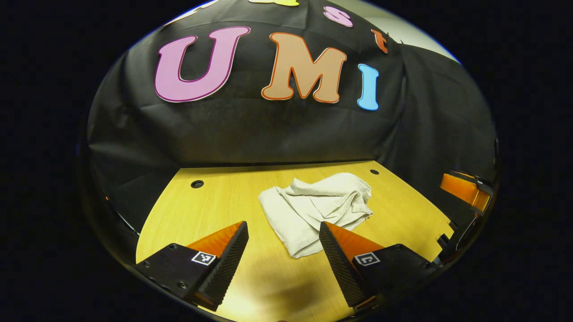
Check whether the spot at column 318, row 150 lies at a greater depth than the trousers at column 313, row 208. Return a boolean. True
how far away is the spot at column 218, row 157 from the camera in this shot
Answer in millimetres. Approximately 485 mm.
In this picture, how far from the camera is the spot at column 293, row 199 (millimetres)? Approximately 383 mm.
